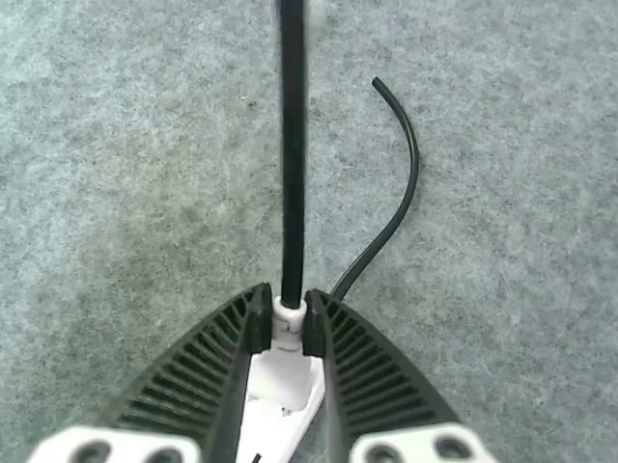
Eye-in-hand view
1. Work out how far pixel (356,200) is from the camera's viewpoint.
Approx. 7.4 inches.
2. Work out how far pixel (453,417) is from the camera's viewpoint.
Approx. 3.2 inches.
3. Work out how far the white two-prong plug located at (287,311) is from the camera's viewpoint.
Approx. 4.7 inches.
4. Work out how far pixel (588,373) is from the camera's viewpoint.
Approx. 6.2 inches.
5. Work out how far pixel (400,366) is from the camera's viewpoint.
Approx. 3.7 inches.
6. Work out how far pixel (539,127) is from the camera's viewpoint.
Approx. 7.4 inches.
